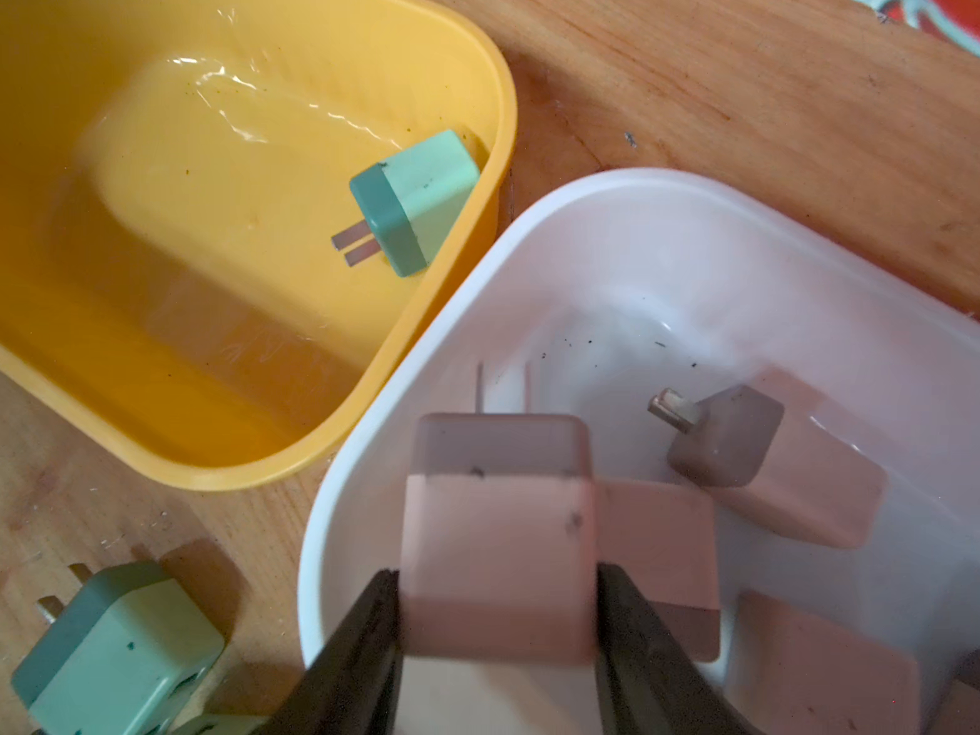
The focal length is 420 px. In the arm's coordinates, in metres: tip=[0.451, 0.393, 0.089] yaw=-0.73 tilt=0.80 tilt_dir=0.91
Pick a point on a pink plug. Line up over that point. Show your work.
Pink plug: at (497, 537)
Spot straight below the gripper: (499, 590)
Gap right in the image ≈ 0.001 m
Gap up in the image ≈ 0.011 m
Image right, in the arm's axes = (cos(yaw), sin(yaw)) = (cos(-0.73), sin(-0.73)) = (0.745, -0.667)
Image up, in the arm's axes = (-sin(yaw), cos(yaw)) = (0.667, 0.745)
Move = gap right × image right + gap up × image up = 0.001 × (0.745, -0.667) + 0.011 × (0.667, 0.745) = (0.008, 0.008) m
Goal = tip + move = (0.451, 0.393) + (0.008, 0.008) = (0.459, 0.401) m
Length of the move = √(0.008² + 0.008²) = 0.011 m
Lined up already (within 0.02 m)? 0.011 < 0.02, so yes
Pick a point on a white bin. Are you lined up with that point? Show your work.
White bin: at (560, 276)
Spot straight below the gripper: (499, 590)
Gap right in the image ≈ 0.019 m
Gap up in the image ≈ 0.091 m
Image right, in the arm's axes = (cos(yaw), sin(yaw)) = (cos(-0.73), sin(-0.73)) = (0.745, -0.667)
Image up, in the arm's axes = (-sin(yaw), cos(yaw)) = (0.667, 0.745)
Move = gap right × image right + gap up × image up = 0.019 × (0.745, -0.667) + 0.091 × (0.667, 0.745) = (0.075, 0.055) m
Goal = tip + move = (0.451, 0.393) + (0.075, 0.055) = (0.526, 0.448) m
Length of the move = √(0.075² + 0.055²) = 0.093 m
Lined up (within 0.02 m)? 0.093 ≥ 0.02, so no
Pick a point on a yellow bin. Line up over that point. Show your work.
Yellow bin: at (169, 244)
Spot straight below the gripper: (499, 590)
Gap right in the image ≈ -0.168 m
Gap up in the image ≈ 0.130 m
Image right, in the arm's axes = (cos(yaw), sin(yaw)) = (cos(-0.73), sin(-0.73)) = (0.745, -0.667)
Image up, in the arm's axes = (-sin(yaw), cos(yaw)) = (0.667, 0.745)
Move = gap right × image right + gap up × image up = -0.168 × (0.745, -0.667) + 0.130 × (0.667, 0.745) = (-0.038, 0.209) m
Goal = tip + move = (0.451, 0.393) + (-0.038, 0.209) = (0.413, 0.602) m
Length of the move = √((-0.038)² + 0.209²) = 0.212 m
Lined up already (within 0.02 m)? 0.212 ≥ 0.02, so no
